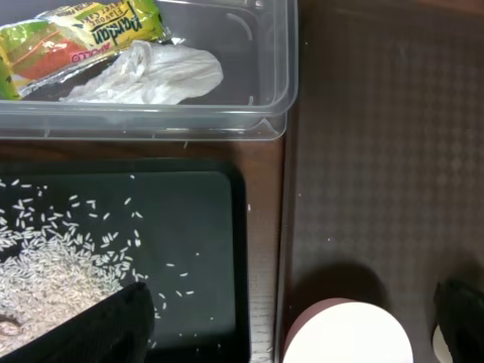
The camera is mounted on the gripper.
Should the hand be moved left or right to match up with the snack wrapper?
Left.
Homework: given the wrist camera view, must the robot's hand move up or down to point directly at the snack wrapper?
Up.
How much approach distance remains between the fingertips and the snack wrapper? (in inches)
8.1 inches.
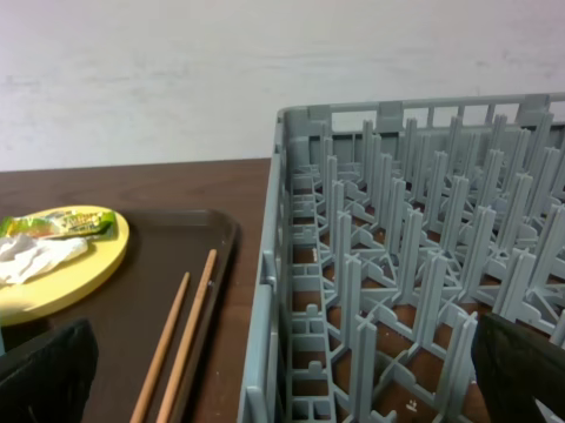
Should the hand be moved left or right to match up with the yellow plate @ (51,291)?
Left.
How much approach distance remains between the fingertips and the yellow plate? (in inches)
8.8 inches.
